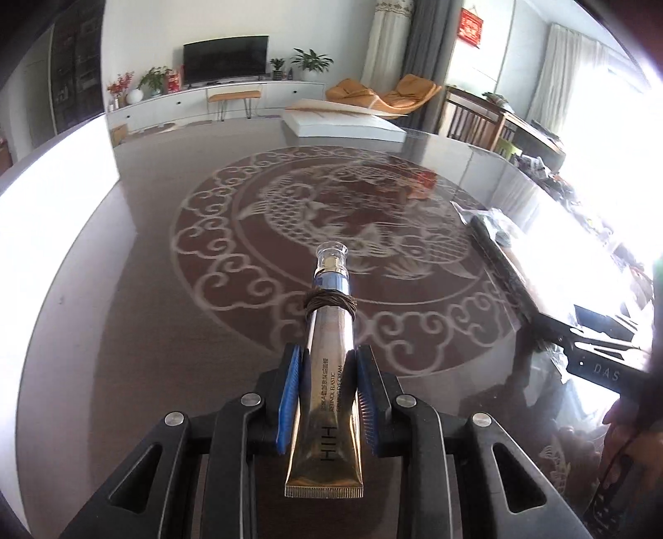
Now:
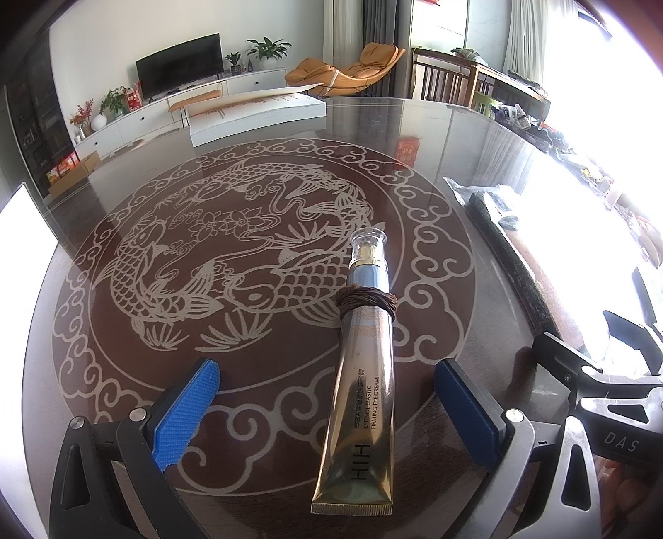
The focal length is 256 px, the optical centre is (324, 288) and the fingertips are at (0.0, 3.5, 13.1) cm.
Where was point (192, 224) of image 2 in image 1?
[342, 194]
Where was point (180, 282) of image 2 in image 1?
[353, 232]
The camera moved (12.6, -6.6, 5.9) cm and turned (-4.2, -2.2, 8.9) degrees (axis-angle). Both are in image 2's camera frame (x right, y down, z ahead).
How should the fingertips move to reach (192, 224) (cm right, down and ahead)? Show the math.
In image 1: (342, 194)
Lens distortion: too large to triangulate
Depth by eye ≈ 19.6 cm
Right of the camera ≈ -11.5 cm
Down from the camera ≈ -5.6 cm
Offset = (right, down, depth) − fingertips = (-11.5, -5.6, 19.6) − (0.0, 3.5, 13.1) = (-11.5, -9.1, 6.5) cm
If I closed now, would that point be between the fingertips? no
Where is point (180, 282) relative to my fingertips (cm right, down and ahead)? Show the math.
In image 1: (353, 232)
Lens distortion: too large to triangulate
Depth by eye ≈ 15.9 cm
Right of the camera ≈ -10.1 cm
Down from the camera ≈ -0.4 cm
Offset = (right, down, depth) − fingertips = (-10.1, -0.4, 15.9) − (0.0, 3.5, 13.1) = (-10.1, -3.9, 2.8) cm
If I closed now, would that point be between the fingertips? no
